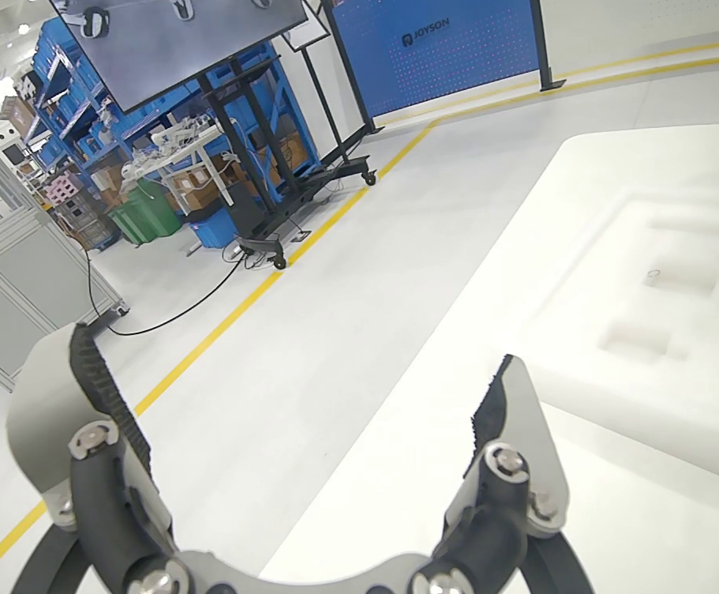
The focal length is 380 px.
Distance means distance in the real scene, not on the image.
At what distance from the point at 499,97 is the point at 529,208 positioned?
3.061m

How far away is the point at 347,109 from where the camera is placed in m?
3.680

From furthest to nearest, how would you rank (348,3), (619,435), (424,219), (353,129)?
(353,129) → (348,3) → (424,219) → (619,435)

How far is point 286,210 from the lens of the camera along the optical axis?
2536 millimetres

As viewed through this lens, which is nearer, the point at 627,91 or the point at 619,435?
the point at 619,435

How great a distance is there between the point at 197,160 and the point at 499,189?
194.7 centimetres

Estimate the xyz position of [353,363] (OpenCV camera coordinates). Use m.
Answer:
(-0.020, 0.240, 1.359)

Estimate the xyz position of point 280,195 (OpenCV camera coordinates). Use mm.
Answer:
(-597, -767, 2889)

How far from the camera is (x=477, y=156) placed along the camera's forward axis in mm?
2447

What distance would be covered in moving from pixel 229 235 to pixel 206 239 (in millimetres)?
232

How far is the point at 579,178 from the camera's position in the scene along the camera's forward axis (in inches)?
24.09

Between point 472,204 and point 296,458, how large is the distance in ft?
4.847

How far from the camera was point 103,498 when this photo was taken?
0.208ft

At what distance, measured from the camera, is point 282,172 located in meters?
2.671

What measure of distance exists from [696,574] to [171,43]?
2.416 m

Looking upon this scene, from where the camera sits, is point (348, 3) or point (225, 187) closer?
point (225, 187)

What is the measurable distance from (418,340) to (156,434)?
3.656 ft

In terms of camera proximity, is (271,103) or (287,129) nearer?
(271,103)

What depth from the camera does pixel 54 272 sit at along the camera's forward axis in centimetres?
224.3

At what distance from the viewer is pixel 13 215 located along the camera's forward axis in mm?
2073

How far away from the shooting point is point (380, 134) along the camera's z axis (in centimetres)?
369.0

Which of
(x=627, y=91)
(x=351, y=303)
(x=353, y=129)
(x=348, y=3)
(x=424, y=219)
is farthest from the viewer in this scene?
(x=353, y=129)

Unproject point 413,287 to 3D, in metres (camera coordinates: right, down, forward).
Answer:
(0.216, -0.035, 1.604)
